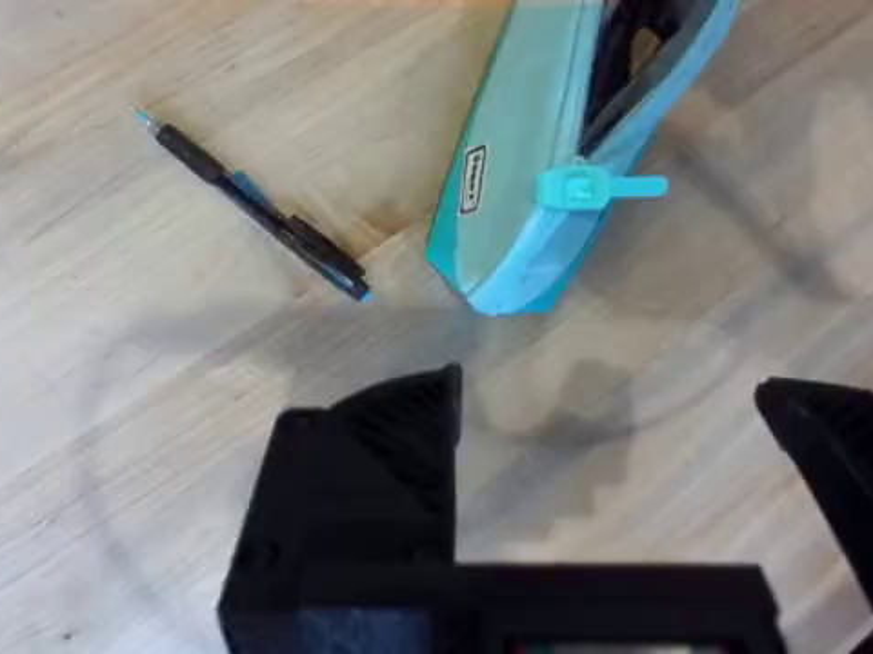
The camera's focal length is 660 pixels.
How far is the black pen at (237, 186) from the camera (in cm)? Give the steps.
Physical span ≈ 14.6 cm
Edge pixels: (140, 109), (368, 291)
Span in pixels = √((368 - 140)² + (291 - 109)²) = 292 px
Depth = focal length · physical span / span in pixels = 660 · 14.6 / 292 = 33.0 cm
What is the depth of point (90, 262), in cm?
32.3
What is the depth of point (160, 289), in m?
0.330
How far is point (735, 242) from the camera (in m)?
0.401
